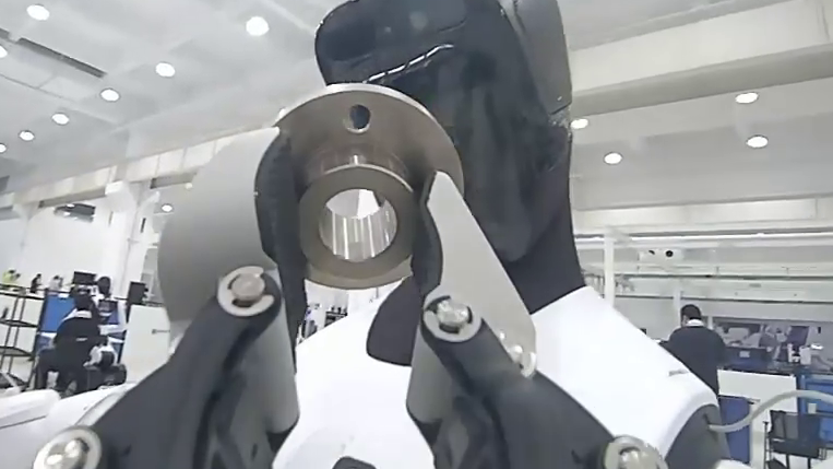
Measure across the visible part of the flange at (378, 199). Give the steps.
True span ≈ 5.4 cm
Edges: (351, 84), (398, 279)
Span in pixels = √((398 - 351)² + (279 - 84)²) = 201 px
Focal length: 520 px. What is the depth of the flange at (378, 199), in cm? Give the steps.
Distance = focal length · true span / span in pixels = 520 · 5.4 / 201 = 14.0 cm
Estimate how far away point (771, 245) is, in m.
7.161
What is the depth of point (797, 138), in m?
6.576
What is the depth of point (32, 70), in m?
7.707
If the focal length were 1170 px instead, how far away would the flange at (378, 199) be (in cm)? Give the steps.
Distance = focal length · true span / span in pixels = 1170 · 5.4 / 201 = 31.4 cm
